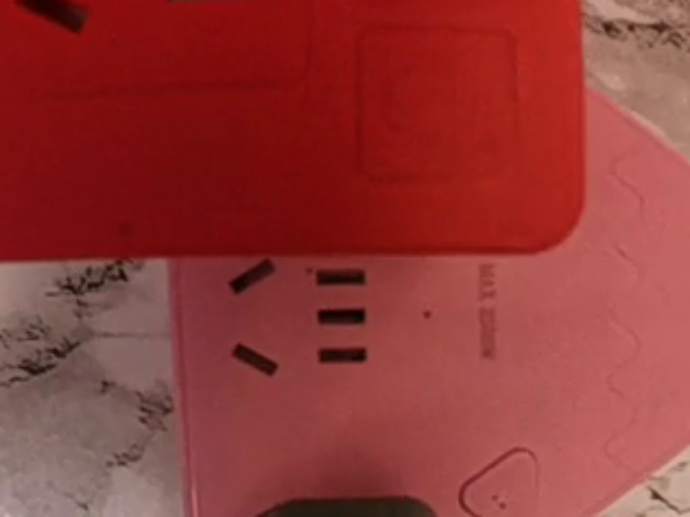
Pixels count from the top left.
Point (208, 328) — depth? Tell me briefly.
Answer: Around 0.121 m.
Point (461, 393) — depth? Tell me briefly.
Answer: Around 0.121 m.
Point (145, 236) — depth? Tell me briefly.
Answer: Around 0.062 m.
